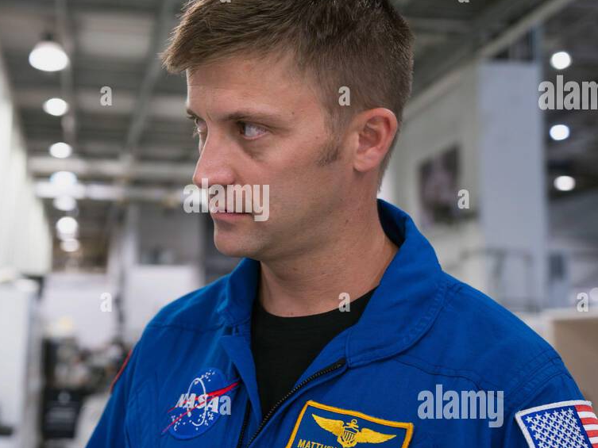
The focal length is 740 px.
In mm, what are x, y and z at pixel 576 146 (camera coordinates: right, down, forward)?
(4642, -1304, 13008)

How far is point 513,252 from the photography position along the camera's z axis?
25.3 ft

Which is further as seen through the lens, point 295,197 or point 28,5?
point 28,5

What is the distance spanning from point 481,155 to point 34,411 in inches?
195

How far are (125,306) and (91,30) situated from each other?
4.23 metres

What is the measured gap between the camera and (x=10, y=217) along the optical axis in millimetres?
10755

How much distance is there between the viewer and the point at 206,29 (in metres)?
1.11

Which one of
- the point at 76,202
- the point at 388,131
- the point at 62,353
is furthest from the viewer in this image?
the point at 76,202

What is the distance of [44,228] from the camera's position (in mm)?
17856

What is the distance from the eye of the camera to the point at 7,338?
17.8 feet

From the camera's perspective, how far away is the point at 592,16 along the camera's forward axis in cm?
818

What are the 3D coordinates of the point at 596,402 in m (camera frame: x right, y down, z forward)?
(1.31, 0.79, 3.41)

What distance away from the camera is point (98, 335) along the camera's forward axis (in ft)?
18.9

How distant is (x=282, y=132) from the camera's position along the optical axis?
3.50 ft

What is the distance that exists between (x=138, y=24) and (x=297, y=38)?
7614 millimetres

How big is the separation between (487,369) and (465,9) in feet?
24.3

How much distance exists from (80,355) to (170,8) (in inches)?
145

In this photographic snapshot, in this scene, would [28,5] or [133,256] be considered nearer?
[28,5]

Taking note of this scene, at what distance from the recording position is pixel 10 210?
1067 centimetres

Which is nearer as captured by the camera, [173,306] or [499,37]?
[173,306]

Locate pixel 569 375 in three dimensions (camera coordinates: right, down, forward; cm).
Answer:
(35, 20, 100)

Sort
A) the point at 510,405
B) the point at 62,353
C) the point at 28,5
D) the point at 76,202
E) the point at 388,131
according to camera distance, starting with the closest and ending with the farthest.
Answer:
the point at 510,405
the point at 388,131
the point at 62,353
the point at 28,5
the point at 76,202

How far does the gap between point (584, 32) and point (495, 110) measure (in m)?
1.97
